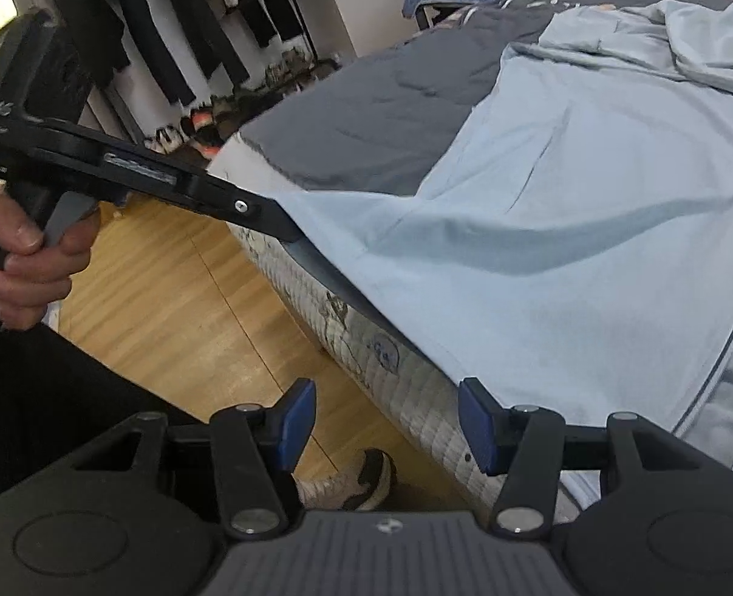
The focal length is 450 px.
**Question:** I want to know how far pixel [625, 285] is from the camera.
**Answer:** 8.2 in

**Question:** I want to know how far pixel [670, 306] is from the camera.
**Answer:** 7.4 in

**Question:** I want to know how far pixel [648, 108] is from the camera.
**Answer:** 11.4 in

**Question:** I want to know how far pixel [129, 156] is from the camera.
**Answer:** 6.3 in

**Question:** I want to know how far pixel [594, 278] is from the camera.
**Answer:** 8.7 in

**Question:** I want to know how far pixel [14, 228] is from the camera.
**Answer:** 6.2 in

**Question:** Is pixel [497, 434] less than 9 in out from the lens?
**Answer:** yes

